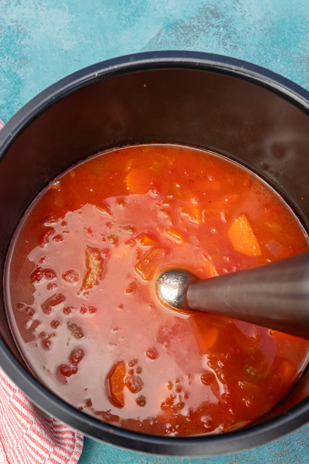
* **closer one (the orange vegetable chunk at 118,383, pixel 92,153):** the orange vegetable chunk at 118,383
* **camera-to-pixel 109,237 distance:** 13.3 inches
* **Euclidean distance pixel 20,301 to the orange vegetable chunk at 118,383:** 3.4 inches
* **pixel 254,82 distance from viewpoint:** 11.5 inches
